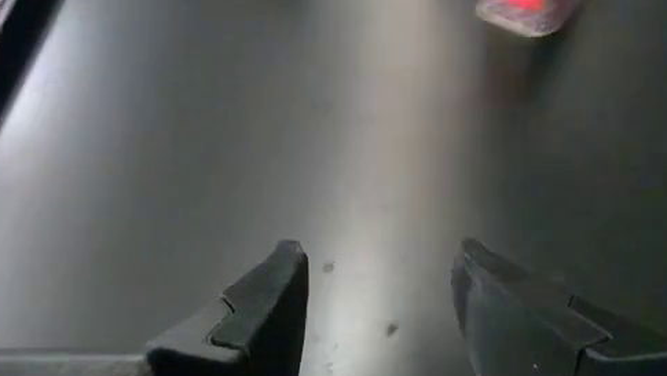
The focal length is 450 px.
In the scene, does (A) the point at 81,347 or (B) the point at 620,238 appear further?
(A) the point at 81,347

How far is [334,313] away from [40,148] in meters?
0.24

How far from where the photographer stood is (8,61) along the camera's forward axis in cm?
34.3

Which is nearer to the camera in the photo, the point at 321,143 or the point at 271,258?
the point at 271,258

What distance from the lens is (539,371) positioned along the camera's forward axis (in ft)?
0.22

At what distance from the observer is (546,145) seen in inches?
9.01

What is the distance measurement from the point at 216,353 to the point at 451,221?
18.5 centimetres

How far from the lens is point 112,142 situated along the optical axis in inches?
11.57

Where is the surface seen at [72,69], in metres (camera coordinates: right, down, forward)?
(-0.195, -0.088, 0.330)

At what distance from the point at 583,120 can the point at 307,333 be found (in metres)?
0.18

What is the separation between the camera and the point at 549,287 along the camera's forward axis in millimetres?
78

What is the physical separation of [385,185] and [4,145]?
272 millimetres

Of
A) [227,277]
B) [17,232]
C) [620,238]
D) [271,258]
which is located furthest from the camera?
[17,232]

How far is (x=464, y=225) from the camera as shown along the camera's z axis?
0.22 meters

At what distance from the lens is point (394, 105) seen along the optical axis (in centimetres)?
25.8

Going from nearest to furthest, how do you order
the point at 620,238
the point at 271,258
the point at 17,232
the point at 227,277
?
1. the point at 271,258
2. the point at 620,238
3. the point at 227,277
4. the point at 17,232

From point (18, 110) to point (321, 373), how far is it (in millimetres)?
291

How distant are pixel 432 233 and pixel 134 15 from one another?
27.9cm

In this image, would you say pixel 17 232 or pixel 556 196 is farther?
pixel 17 232

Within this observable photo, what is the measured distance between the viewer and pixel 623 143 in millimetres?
220

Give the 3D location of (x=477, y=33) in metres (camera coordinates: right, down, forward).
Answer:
(0.086, -0.092, 0.264)

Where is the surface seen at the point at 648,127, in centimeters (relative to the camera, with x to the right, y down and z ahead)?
(15.9, -3.0, 22.1)

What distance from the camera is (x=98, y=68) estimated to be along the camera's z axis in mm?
325
